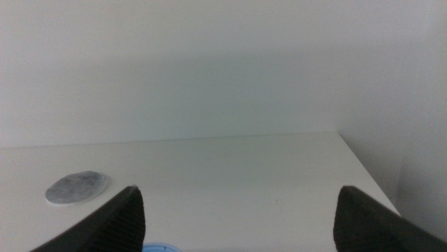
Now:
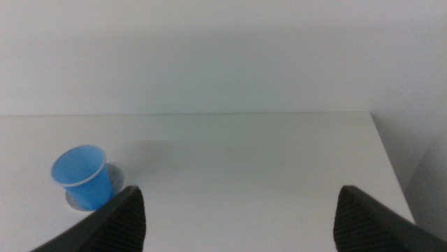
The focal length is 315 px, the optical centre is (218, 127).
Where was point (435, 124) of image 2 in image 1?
[400, 144]
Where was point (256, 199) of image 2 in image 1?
[232, 189]
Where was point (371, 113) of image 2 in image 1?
[339, 132]
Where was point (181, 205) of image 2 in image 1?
[159, 196]
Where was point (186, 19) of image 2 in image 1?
[170, 46]
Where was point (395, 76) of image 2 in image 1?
[351, 95]
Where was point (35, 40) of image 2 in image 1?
[41, 68]
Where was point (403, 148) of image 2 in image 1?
[376, 172]
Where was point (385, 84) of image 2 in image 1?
[344, 103]
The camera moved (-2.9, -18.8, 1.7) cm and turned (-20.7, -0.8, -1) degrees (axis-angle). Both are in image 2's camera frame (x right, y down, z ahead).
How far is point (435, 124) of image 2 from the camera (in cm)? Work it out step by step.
Same point in image 1: (400, 144)
Lens distortion: small
Corrected for the turn = (400, 144) rotated by (20.7, 0.8, 1) degrees = (415, 30)
Parallax in y = 30 - 124 = -94 px
Pixels from centre = 30 - 127 = -97 px
Depth = (focal length × move down - pixels from centre × move ahead) / parallax = (315 × (-18.8) - (-97) × 1.7) / (-94) = (-5922 - (-164.9)) / (-94) = -5757.1 / (-94) = 61.2 cm
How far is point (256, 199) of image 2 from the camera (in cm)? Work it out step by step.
Same point in image 1: (232, 189)
Lens distortion: small
Corrected for the turn = (232, 189) rotated by (20.7, 0.8, 1) degrees = (236, 74)
Parallax in y = 74 - 199 = -125 px
Pixels from centre = 74 - 127 = -53 px
Depth = (focal length × move down - pixels from centre × move ahead) / parallax = (315 × (-18.8) - (-53) × 1.7) / (-125) = (-5922 - (-90.1)) / (-125) = -5831.9 / (-125) = 46.7 cm
